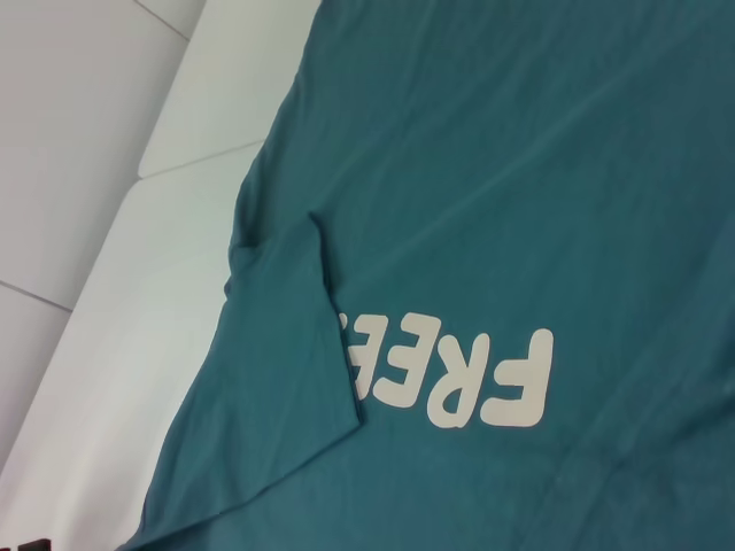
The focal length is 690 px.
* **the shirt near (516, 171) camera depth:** 0.377 meters.
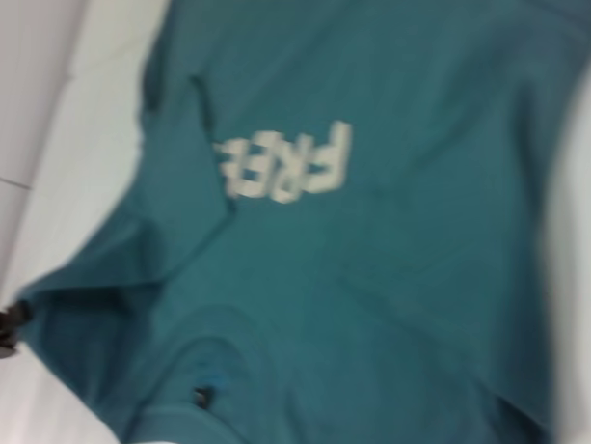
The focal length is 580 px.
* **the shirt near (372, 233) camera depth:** 0.335 meters.
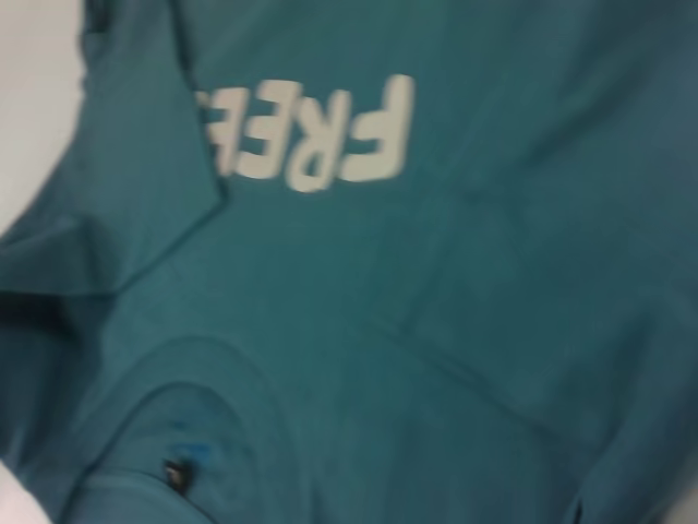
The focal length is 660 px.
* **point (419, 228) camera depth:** 0.259 meters.
